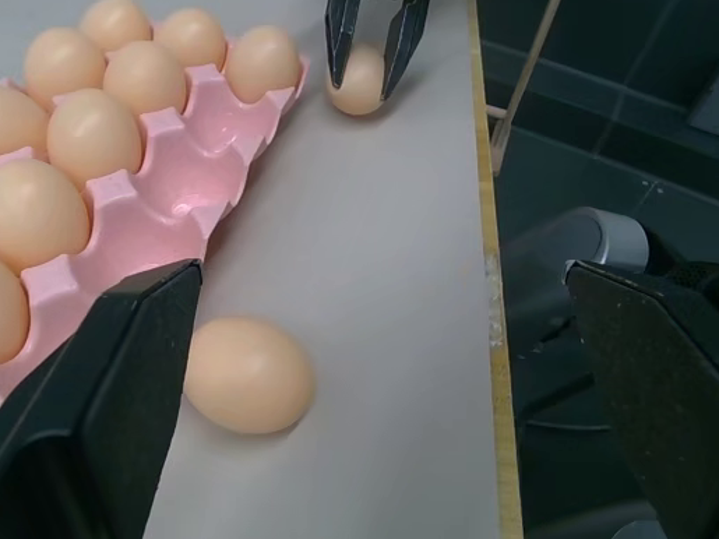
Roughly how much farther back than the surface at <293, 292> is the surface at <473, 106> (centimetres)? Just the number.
9.7
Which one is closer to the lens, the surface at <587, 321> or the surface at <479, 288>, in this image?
surface at <587, 321>
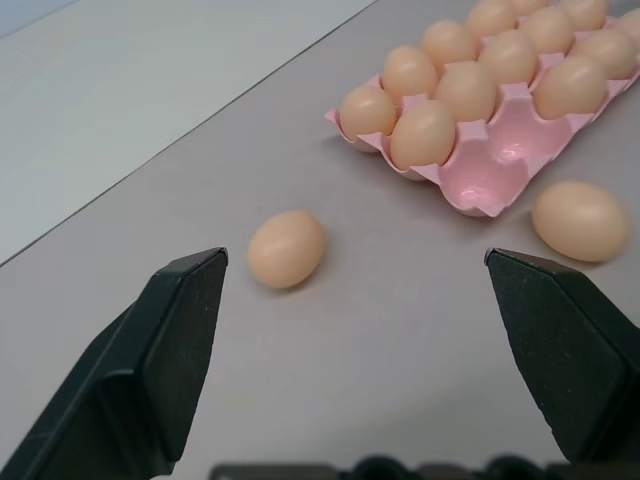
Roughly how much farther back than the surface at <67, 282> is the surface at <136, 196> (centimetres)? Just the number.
3.9
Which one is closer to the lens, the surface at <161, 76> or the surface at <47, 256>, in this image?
surface at <47, 256>
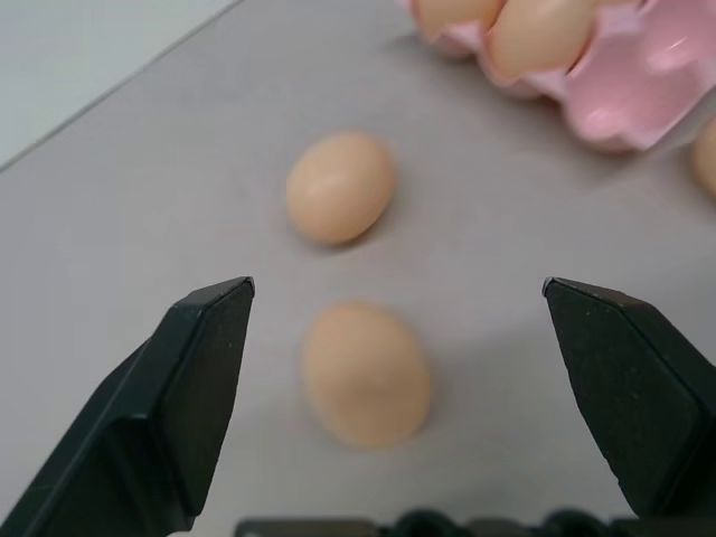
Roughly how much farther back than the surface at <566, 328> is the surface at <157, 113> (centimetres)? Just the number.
14.9
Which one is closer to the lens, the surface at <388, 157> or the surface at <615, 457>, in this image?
surface at <615, 457>
